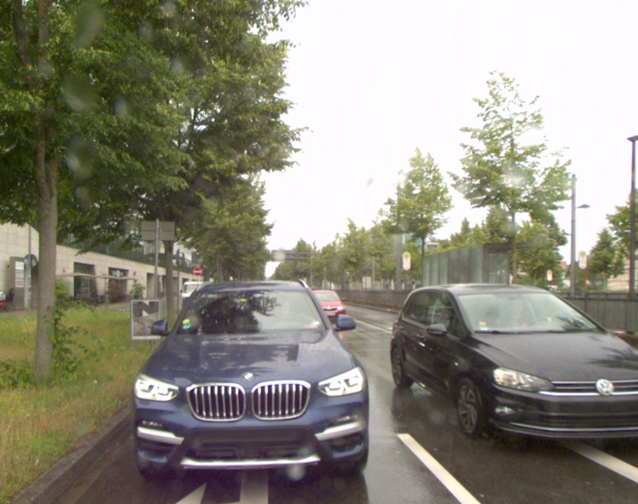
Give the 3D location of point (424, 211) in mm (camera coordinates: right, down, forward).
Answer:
(5062, -1942, 26231)

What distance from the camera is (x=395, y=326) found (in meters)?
8.24

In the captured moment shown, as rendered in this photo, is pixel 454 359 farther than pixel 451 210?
No

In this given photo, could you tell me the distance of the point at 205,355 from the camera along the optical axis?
4357 mm

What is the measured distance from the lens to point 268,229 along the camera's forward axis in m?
36.4

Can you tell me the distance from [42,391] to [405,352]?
497 cm

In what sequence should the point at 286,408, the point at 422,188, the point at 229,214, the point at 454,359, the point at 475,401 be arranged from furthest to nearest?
the point at 229,214 → the point at 422,188 → the point at 454,359 → the point at 475,401 → the point at 286,408

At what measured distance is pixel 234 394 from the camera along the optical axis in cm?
341

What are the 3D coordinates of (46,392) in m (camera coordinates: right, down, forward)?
(-3.69, 1.88, 6.25)

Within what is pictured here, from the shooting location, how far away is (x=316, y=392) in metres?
3.50

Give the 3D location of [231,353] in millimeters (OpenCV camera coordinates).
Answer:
(-816, 917, 4409)

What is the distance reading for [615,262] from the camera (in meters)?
49.4

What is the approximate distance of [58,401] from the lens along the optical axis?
6108mm

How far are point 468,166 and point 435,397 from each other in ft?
44.4

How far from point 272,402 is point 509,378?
2916mm

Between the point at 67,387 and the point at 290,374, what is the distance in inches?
173

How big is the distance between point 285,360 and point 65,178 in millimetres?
4769

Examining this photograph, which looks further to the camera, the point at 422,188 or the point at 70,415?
the point at 422,188

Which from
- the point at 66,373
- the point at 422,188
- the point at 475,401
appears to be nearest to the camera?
the point at 475,401

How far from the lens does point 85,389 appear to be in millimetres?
6502

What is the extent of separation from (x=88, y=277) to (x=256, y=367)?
43207 millimetres

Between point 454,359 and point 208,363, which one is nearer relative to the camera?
point 208,363

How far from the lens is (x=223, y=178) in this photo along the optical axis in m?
14.3
